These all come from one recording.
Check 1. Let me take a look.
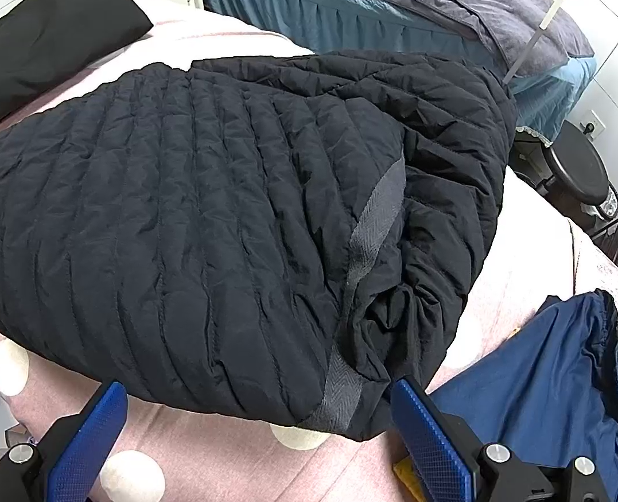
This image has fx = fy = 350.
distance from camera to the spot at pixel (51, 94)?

16.8 inches

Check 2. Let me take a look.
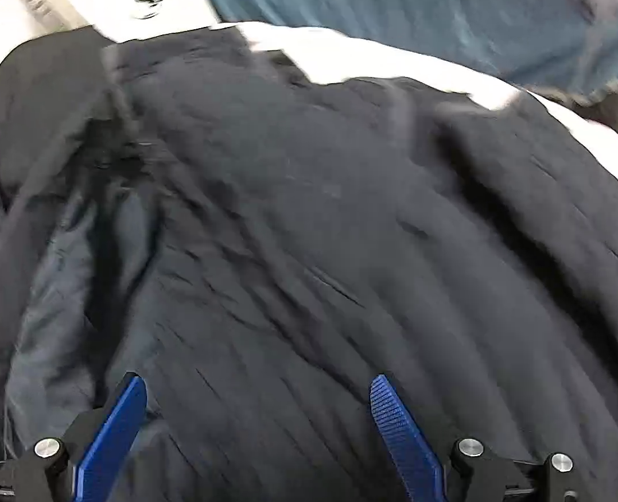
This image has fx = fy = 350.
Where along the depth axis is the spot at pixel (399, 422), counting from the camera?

3.5 inches

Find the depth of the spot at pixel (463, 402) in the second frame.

5.7 inches

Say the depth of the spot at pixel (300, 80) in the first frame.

10.0 inches

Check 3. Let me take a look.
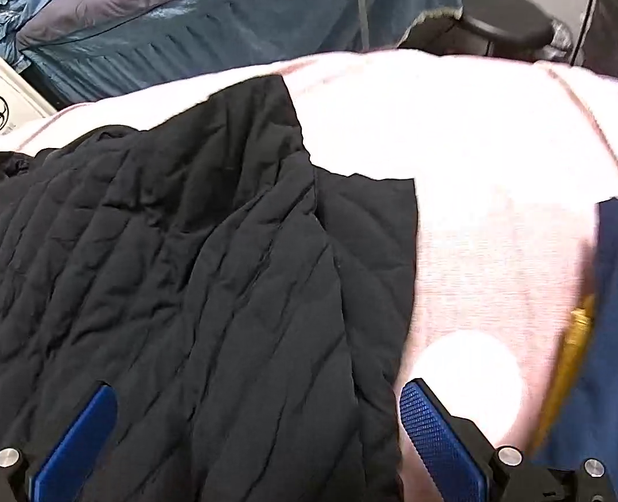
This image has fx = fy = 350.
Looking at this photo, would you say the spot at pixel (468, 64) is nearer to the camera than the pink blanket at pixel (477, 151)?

No

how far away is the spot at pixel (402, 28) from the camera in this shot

25.4 inches

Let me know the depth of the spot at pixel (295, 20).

25.1 inches

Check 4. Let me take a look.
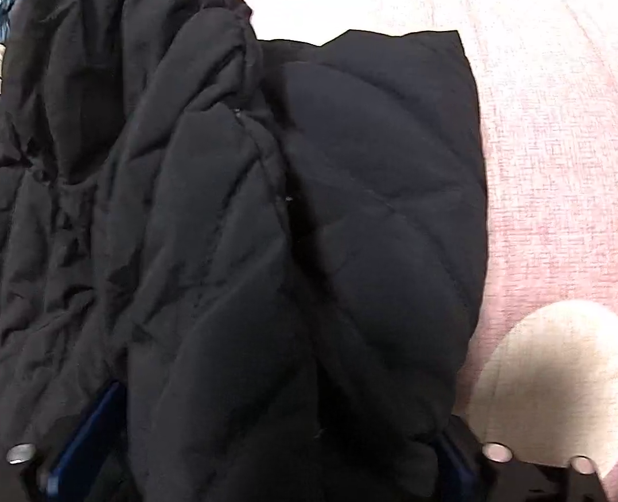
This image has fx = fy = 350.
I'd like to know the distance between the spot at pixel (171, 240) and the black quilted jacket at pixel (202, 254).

0.3 inches

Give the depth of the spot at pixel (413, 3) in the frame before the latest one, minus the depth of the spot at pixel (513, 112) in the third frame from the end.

15.7 inches

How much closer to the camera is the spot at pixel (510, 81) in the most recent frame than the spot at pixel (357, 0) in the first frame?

27.8 inches

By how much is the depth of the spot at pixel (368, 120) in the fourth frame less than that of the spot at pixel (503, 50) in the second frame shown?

19.8 inches

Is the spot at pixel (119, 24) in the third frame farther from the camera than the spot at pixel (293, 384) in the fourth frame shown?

Yes

